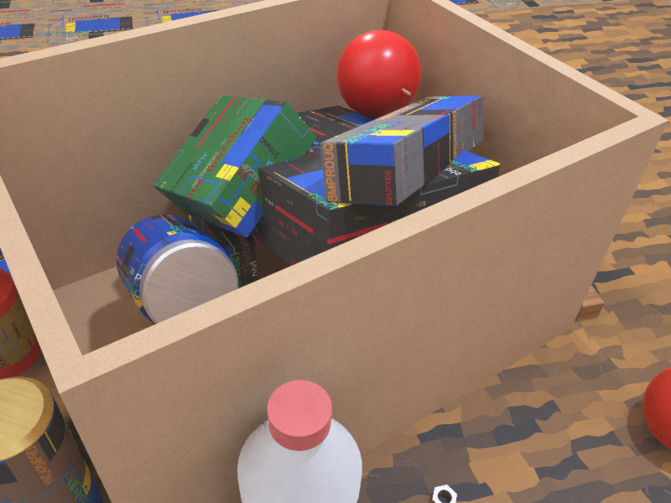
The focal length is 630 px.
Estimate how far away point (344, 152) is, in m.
0.373
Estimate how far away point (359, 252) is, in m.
0.316
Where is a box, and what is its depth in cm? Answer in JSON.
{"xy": [233, 160], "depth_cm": 44.8}
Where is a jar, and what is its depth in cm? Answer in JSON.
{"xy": [172, 267], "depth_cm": 42.5}
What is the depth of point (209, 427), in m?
0.329
